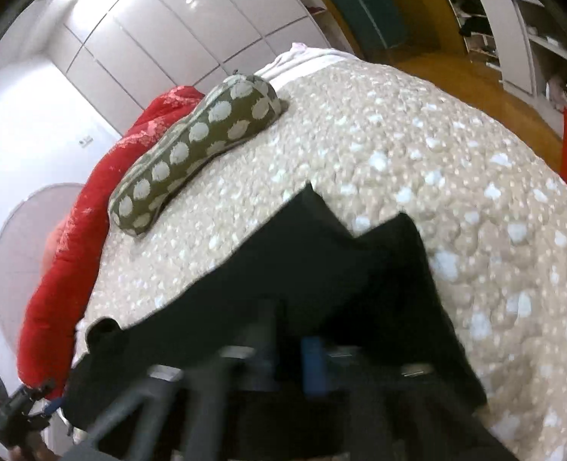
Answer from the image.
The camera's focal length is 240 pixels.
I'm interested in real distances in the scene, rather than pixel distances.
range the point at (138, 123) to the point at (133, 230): 34.2 inches
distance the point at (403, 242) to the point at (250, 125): 12.7 inches
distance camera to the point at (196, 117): 13.5 inches
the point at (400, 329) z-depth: 3.5 inches
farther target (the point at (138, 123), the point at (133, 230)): the point at (138, 123)
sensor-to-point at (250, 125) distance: 14.0 inches
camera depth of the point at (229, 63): 62.2 inches
